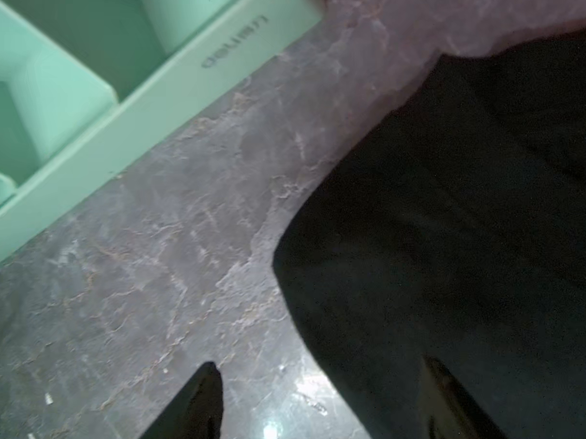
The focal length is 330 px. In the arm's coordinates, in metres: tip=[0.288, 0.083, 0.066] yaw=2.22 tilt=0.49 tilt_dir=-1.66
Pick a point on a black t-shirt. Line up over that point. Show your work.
Black t-shirt: at (483, 244)
Going straight down, the gripper lands at: (353, 317)
Offset right in the image ≈ 0.046 m
Offset up in the image ≈ 0.032 m
Image right, in the arm's axes = (cos(yaw), sin(yaw)) = (cos(2.22), sin(2.22)) = (-0.605, 0.797)
Image up, in the arm's axes = (-sin(yaw), cos(yaw)) = (-0.797, -0.605)
Move = offset right × image right + offset up × image up = 0.046 × (-0.605, 0.797) + 0.032 × (-0.797, -0.605) = (-0.053, 0.017) m
New position = tip + move = (0.288, 0.083) + (-0.053, 0.017) = (0.235, 0.100) m
Length of the move = √((-0.053)² + 0.017²) = 0.056 m
Lined up before moving (within 0.02 m)? 0.056 ≥ 0.02, so no
